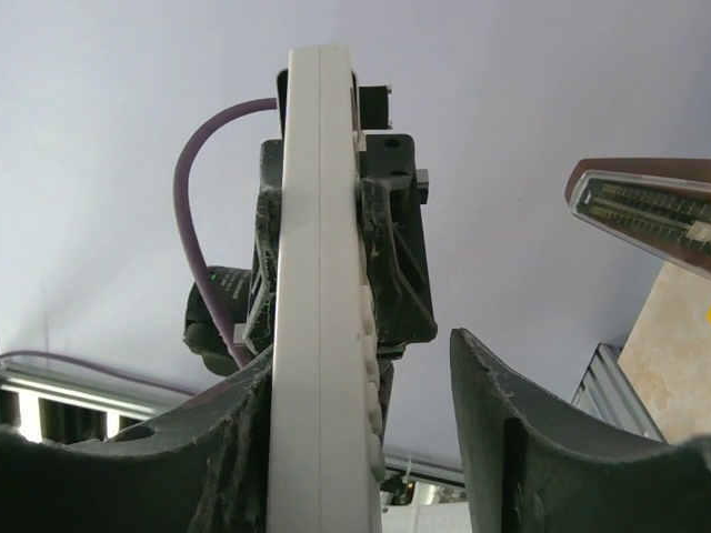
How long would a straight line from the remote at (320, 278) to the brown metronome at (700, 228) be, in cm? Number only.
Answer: 35.9
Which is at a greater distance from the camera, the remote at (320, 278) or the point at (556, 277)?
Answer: point at (556, 277)
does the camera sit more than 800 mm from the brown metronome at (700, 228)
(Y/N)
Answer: N
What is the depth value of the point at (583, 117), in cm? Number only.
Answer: 56.0
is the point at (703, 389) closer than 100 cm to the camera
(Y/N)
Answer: Y
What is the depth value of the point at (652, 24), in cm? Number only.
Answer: 51.1
